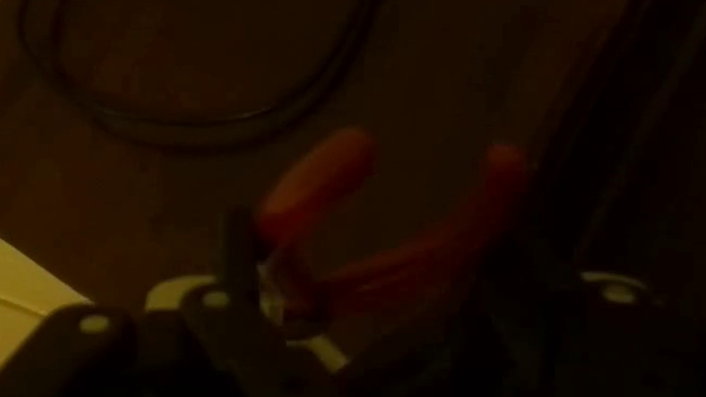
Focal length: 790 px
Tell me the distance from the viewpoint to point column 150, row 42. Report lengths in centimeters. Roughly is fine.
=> I'd say 35 centimeters.
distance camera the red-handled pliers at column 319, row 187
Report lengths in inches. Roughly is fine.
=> Maybe 6 inches.
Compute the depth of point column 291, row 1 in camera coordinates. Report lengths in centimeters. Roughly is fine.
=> Roughly 34 centimeters.
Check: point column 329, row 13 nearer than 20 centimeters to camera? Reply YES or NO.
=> NO
